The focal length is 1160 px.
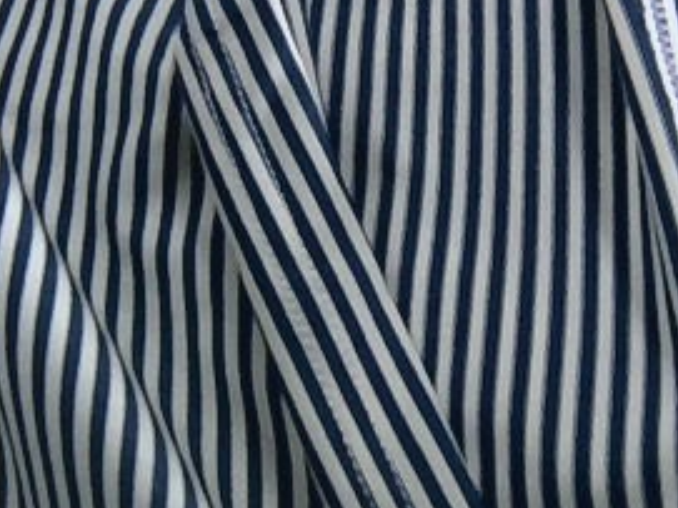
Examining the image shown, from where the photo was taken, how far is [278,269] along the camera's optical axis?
23.3 centimetres

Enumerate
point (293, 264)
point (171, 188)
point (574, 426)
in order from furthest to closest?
1. point (171, 188)
2. point (293, 264)
3. point (574, 426)

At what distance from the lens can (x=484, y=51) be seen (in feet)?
0.830

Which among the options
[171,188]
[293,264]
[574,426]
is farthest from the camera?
[171,188]

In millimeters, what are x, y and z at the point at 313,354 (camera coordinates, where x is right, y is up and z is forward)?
(-5, -20, 227)

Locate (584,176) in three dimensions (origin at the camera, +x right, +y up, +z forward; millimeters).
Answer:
(50, 16, 234)

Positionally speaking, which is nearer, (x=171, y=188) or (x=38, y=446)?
(x=38, y=446)

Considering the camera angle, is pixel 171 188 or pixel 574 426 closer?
pixel 574 426

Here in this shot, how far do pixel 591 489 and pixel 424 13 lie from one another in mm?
115

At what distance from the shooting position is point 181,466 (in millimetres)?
225

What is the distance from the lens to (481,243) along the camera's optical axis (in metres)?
0.235

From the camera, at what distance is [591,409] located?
0.211 meters

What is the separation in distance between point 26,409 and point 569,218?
0.114 meters

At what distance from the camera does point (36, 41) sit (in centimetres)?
26.9

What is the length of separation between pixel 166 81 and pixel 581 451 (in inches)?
4.74

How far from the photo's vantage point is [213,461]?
23.0cm

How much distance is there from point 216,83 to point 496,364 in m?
0.082

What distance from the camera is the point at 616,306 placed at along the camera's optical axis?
22.1 cm

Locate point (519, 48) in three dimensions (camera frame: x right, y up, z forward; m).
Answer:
(0.039, 0.044, 0.251)

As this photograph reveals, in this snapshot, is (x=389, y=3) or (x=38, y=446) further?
(x=389, y=3)

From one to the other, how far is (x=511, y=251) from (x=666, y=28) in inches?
2.24

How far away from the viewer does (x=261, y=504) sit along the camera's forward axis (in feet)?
0.743

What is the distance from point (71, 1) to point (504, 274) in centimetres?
11.9
